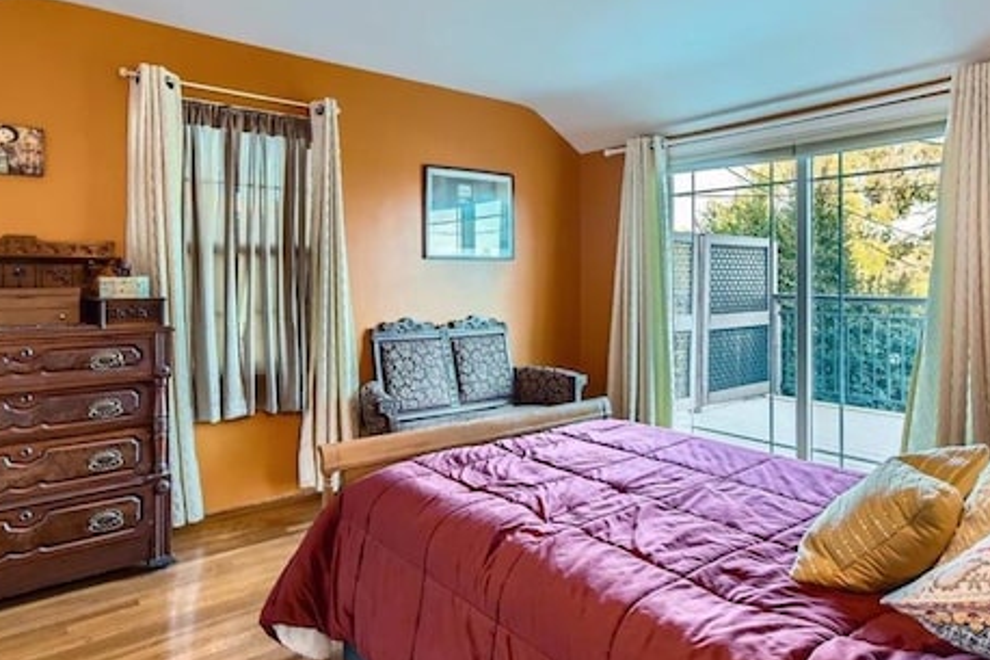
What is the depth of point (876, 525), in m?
1.32
